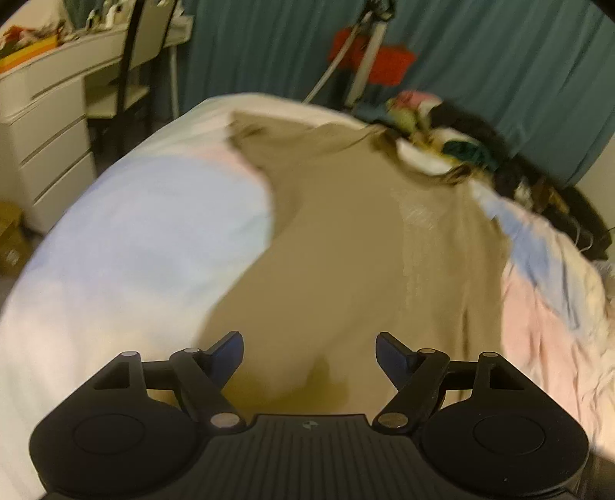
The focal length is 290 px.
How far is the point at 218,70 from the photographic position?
53.55 inches

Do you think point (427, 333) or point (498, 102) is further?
point (498, 102)

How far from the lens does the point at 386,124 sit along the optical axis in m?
1.231

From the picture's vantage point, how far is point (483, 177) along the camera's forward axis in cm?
112.9

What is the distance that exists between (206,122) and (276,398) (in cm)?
45.5

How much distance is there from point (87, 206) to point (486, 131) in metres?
1.447

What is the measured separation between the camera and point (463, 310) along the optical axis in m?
0.334

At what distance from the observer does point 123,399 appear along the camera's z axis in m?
0.058

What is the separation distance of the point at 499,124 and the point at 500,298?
156.8 centimetres

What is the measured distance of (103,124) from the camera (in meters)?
0.875

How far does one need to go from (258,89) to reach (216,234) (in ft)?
4.997

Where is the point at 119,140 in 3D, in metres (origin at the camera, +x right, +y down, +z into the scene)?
(-0.832, -0.545, 0.960)

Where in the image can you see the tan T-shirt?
(346, 246)

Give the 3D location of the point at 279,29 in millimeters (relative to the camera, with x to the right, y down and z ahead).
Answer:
(-166, -1281, 1152)

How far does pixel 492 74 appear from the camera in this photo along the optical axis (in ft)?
3.575

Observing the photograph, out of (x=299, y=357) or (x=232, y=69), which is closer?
(x=299, y=357)

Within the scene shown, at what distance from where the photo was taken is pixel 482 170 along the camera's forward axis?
114.4cm

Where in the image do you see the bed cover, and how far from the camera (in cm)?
[146, 231], 28.6 cm

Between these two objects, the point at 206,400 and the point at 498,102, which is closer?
the point at 206,400
